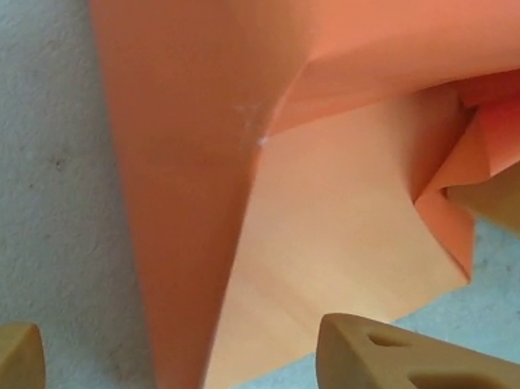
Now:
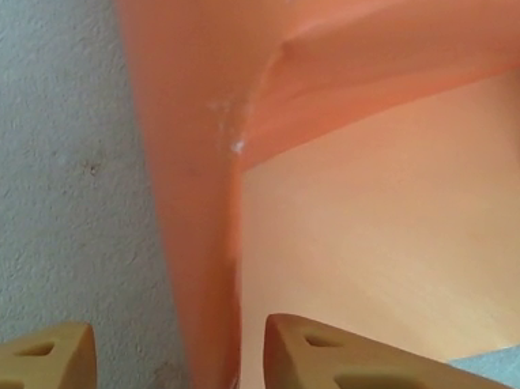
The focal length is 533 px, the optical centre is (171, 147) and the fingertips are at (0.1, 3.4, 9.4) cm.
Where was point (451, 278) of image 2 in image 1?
[349, 267]
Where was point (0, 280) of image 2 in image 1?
out of view
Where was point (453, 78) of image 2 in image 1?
[365, 99]
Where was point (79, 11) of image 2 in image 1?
[49, 15]
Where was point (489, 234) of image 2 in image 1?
[378, 231]
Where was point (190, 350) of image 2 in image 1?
[157, 334]
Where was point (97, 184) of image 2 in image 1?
[62, 178]
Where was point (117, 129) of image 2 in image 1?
[82, 128]
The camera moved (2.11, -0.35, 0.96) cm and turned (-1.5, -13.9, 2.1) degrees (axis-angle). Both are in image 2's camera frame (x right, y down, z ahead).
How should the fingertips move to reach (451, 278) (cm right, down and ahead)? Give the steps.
Match in image 1: (349, 267)
Lens distortion: small
Corrected for the turn = (349, 267) rotated by (1.5, 13.9, -2.1) degrees = (512, 256)
Disparity in x = 512 − 451 = 61 px
Pixels from centre = 512 − 171 = 341 px
Depth = (focal length × move right − pixels from centre × move ahead) / disparity = (533 × 2.11 − 341 × 0.96) / 61 = (1124.63 − 327.36) / 61 = 797.27 / 61 = 13.1 cm
Right of the camera = (x − centre x) × depth / focal length = (451 − 171) × 13.1 / 533 = 6.9 cm
Down from the camera = (y − centre y) × depth / focal length = (278 − 147) × 13.1 / 533 = 3.2 cm
From the fingertips = (right, down, depth) − fingertips = (6.9, 3.2, 13.1) − (0.1, 3.4, 9.4) = (6.8, -0.2, 3.7) cm
Between the fingers? no
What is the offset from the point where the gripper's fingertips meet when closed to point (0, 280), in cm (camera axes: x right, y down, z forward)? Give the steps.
Match in image 1: out of view, so can't triangulate
Depth by eye ≈ 10.8 cm
Right of the camera = (x − centre x) × depth / focal length = (0 − 171) × 10.8 / 533 = -3.5 cm
Down from the camera = (y − centre y) × depth / focal length = (280 − 147) × 10.8 / 533 = 2.7 cm
From the fingertips = (right, down, depth) − fingertips = (-3.5, 2.7, 10.8) − (0.1, 3.4, 9.4) = (-3.6, -0.7, 1.4) cm
Between the fingers? no
